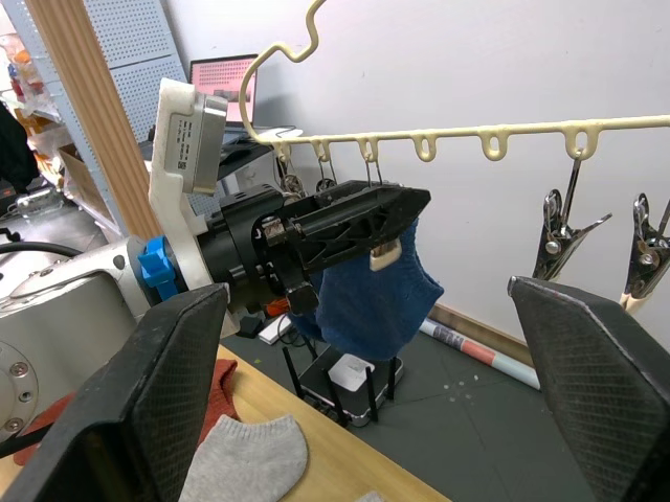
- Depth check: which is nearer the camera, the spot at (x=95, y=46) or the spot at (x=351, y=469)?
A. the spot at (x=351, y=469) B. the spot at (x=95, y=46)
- A
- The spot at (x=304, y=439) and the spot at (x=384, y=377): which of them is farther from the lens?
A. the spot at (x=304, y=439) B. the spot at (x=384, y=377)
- B
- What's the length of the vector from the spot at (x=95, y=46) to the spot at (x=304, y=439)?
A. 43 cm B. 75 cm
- A
